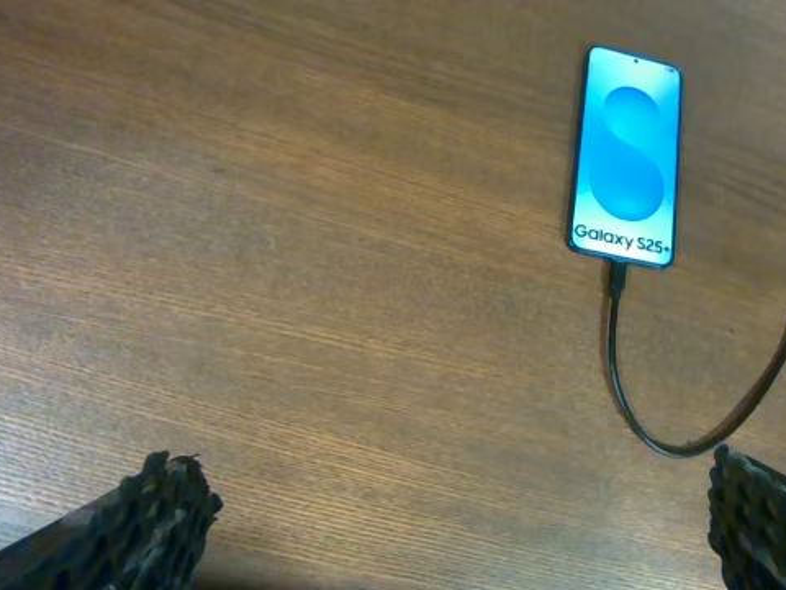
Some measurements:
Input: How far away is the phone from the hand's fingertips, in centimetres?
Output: 31.5
